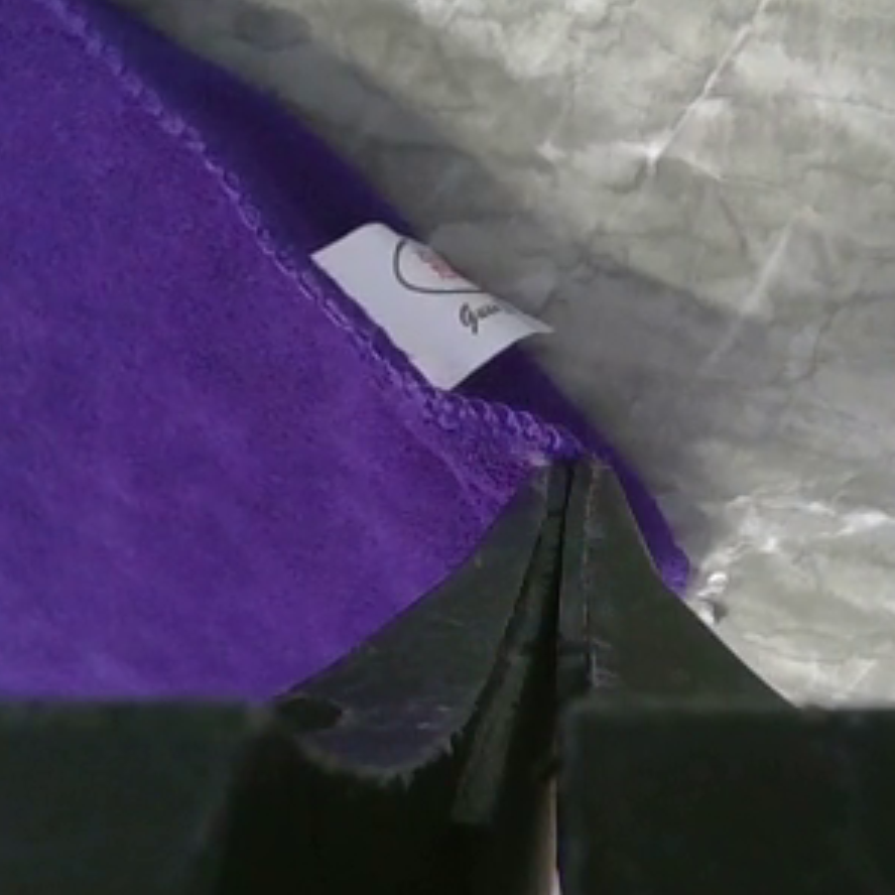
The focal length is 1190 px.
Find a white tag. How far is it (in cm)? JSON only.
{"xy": [452, 328], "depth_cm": 17.1}
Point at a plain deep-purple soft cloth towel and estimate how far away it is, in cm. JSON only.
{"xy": [7, 403], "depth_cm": 22.0}
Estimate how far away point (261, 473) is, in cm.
21.3
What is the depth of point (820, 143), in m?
0.15
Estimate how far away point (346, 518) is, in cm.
21.3
